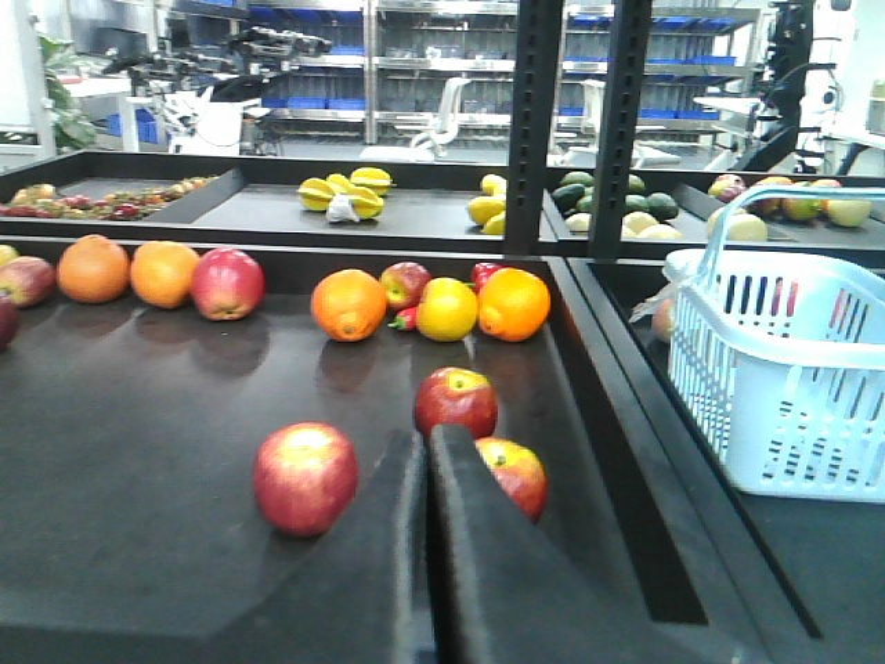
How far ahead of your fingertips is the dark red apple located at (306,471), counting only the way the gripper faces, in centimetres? 31.3 cm
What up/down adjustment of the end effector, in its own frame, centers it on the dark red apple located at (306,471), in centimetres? 22.1 cm down
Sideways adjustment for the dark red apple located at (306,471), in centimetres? 8.1 cm left
